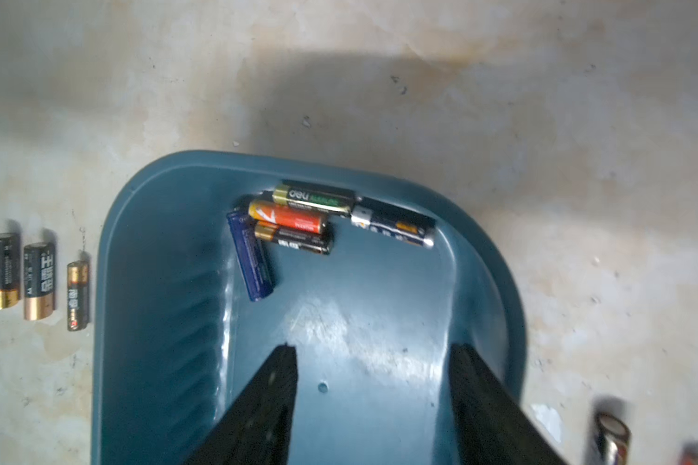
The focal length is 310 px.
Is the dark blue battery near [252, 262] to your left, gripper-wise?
Yep

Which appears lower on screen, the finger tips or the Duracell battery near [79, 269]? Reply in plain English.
The finger tips are lower in the image.

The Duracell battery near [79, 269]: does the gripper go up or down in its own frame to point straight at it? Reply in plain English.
You'd move down.

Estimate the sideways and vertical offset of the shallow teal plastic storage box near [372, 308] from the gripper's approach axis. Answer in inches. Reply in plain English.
Go 0.1in right and 1.7in down.

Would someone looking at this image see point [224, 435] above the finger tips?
Nope.

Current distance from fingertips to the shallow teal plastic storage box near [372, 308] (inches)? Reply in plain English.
Approximately 3.0in.

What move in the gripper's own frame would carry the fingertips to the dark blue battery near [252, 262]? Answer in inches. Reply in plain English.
It's 2.5in left, 0.9in down and 2.9in forward.

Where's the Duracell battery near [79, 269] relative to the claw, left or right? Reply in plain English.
Easy: left.

